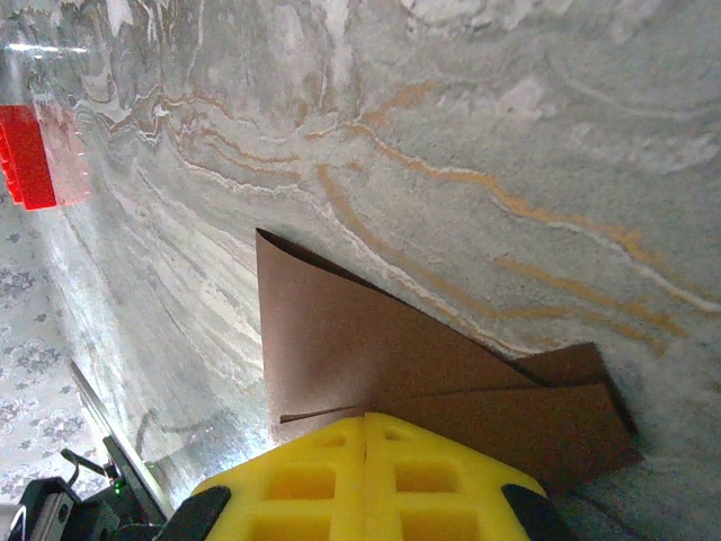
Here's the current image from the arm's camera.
Query: For the log: distance between the spot at pixel column 374, row 69 and the spot at pixel column 229, row 117 (cm)?
Result: Approx. 5.0 centimeters.
Query: Estimate depth: the spot at pixel column 65, row 389. Answer in cm.
Result: Approx. 65.0 centimeters.
Query: What depth would a depth sensor at the camera report for the spot at pixel column 335, row 357 (cm)?
Result: Approx. 9.7 centimeters.
Query: What's the range from the camera to the spot at pixel column 318, row 245 (cm)?
Result: Approx. 9.1 centimeters.
Query: Pick the farther one: the spot at pixel column 229, row 117 or the spot at pixel column 379, row 436.
Result: The spot at pixel column 229, row 117.
Query: Find the difference in distance from the camera, the spot at pixel column 35, row 458 versus the spot at pixel column 374, row 69. Answer in cm.
Result: Approx. 57.2 centimeters.
Query: How far is the spot at pixel column 335, row 357 from the spot at pixel column 318, row 245 (cm)?
Result: Approx. 2.5 centimeters.
Query: What distance is there between the spot at pixel column 379, row 436 and the spot at pixel column 65, row 389 (cm)?
Result: Approx. 73.9 centimeters.
